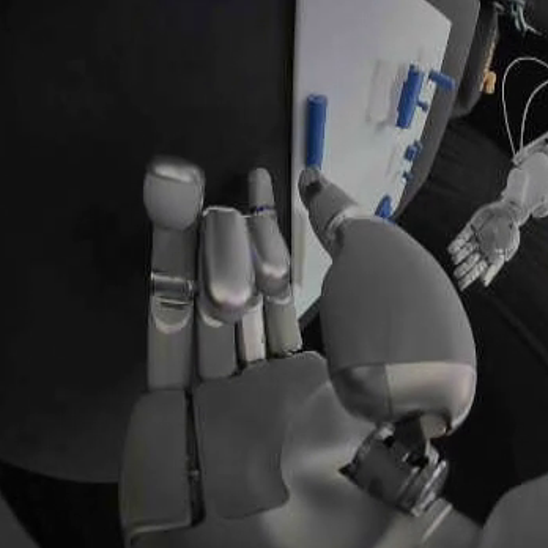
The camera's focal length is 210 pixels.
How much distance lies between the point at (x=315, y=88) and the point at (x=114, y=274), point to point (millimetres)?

My estimate is 178 millimetres.

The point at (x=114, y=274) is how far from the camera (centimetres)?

Close to 12 centimetres.

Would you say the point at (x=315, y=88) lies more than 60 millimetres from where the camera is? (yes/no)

yes

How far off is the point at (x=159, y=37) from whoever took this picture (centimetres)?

Estimated at 7 centimetres.

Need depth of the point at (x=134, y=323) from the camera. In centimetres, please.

Depth: 16 centimetres.

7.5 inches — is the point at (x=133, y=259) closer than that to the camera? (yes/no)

yes

